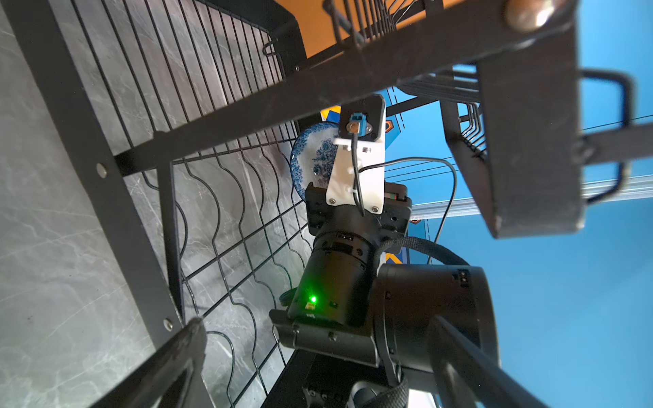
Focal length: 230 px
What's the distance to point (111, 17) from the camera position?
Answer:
18.6 centimeters or so.
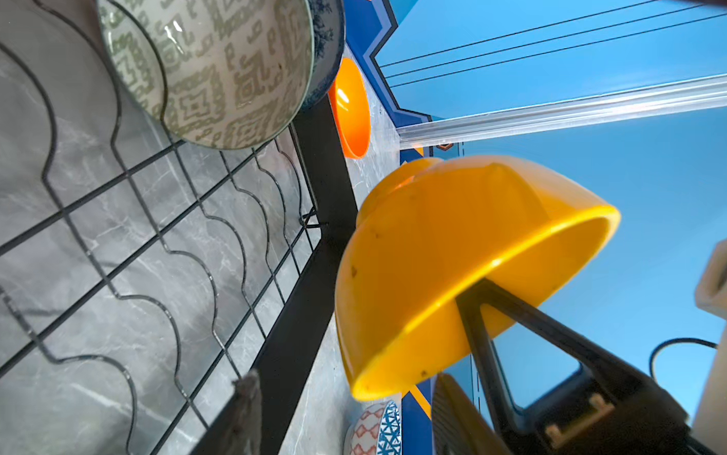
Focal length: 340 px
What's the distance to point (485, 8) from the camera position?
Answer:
53.3 centimeters or so.
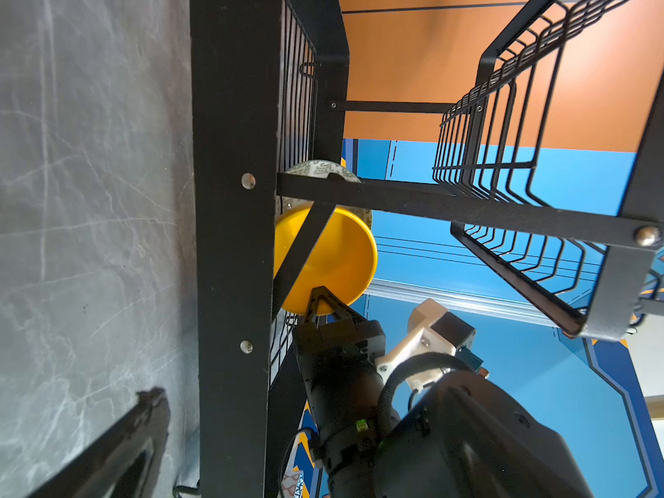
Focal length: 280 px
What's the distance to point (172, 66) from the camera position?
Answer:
15.7 centimeters or so.
